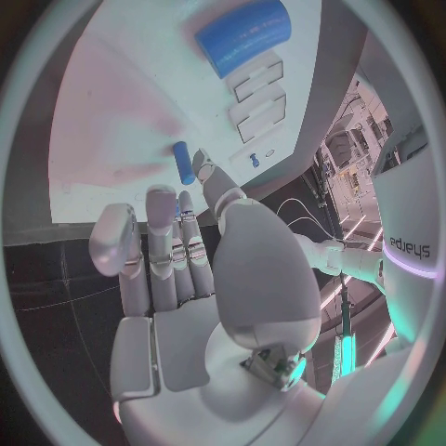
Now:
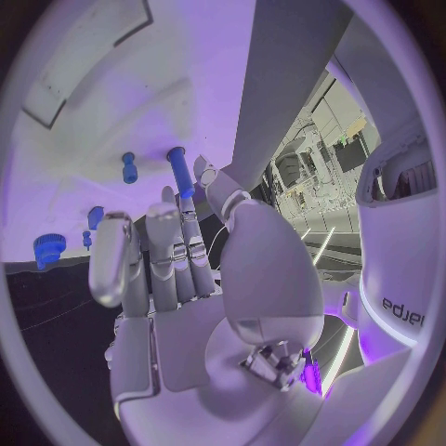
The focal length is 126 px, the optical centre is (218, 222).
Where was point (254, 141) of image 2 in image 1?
[306, 138]
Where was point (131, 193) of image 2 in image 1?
[240, 173]
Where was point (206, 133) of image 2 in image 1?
[283, 140]
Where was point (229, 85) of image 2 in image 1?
[295, 119]
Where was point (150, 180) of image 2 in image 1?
[252, 165]
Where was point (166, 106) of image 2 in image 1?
[271, 133]
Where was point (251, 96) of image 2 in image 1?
[305, 119]
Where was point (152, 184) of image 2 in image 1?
[252, 167]
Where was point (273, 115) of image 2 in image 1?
[318, 122]
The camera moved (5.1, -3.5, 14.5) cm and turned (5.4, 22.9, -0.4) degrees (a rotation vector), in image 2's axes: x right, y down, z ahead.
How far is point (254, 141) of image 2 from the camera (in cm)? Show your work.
In image 1: (306, 138)
Lens distortion: too large to triangulate
Depth ≈ 20.5 cm
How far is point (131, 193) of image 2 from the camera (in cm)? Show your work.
In image 1: (240, 173)
Lens distortion: too large to triangulate
Depth ≈ 14.1 cm
